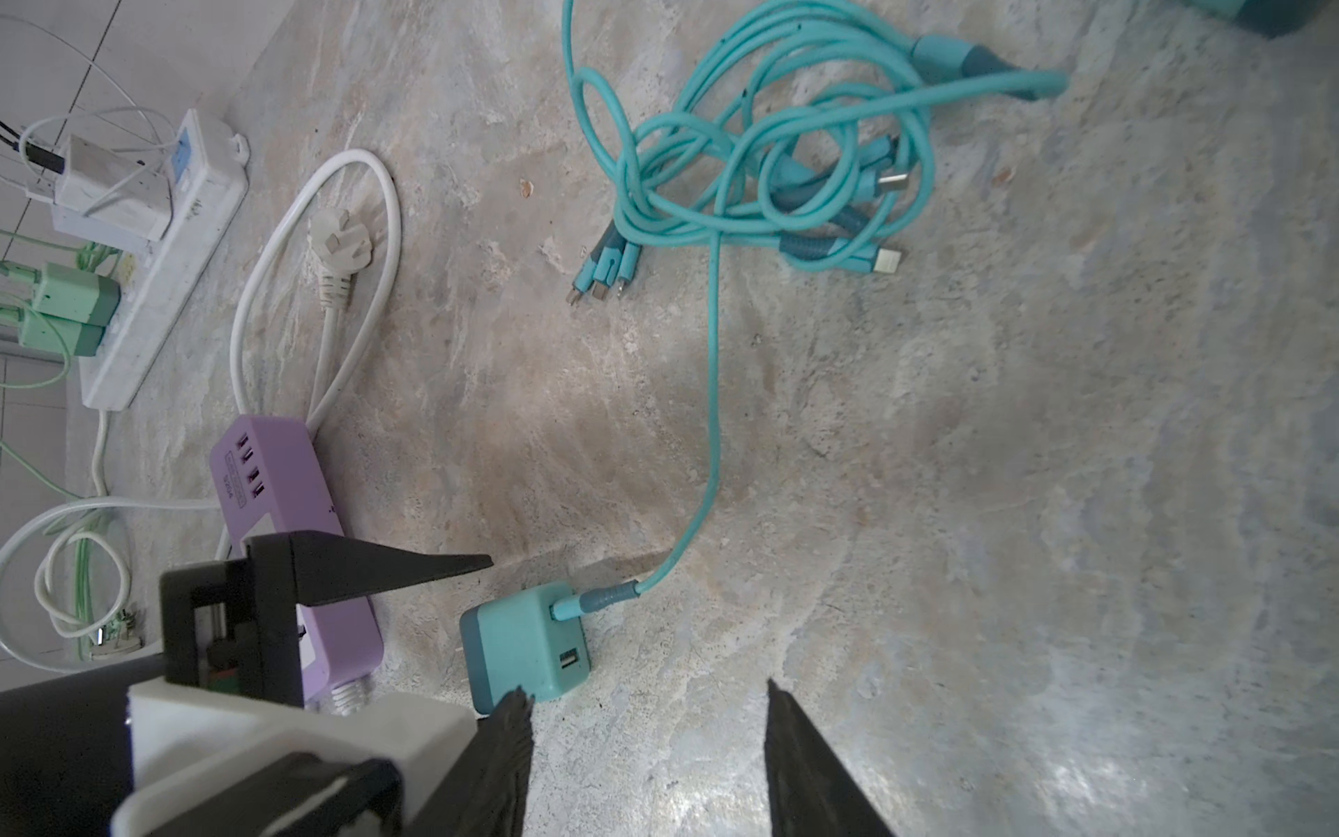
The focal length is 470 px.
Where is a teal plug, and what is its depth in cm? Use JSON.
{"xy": [523, 649], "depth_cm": 18.8}
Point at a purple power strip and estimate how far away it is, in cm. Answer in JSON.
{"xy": [272, 489], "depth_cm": 26.5}
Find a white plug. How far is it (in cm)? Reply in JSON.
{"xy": [341, 245], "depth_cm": 28.9}
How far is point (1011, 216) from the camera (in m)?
0.142
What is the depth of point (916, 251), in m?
0.153
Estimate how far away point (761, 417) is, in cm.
17.4
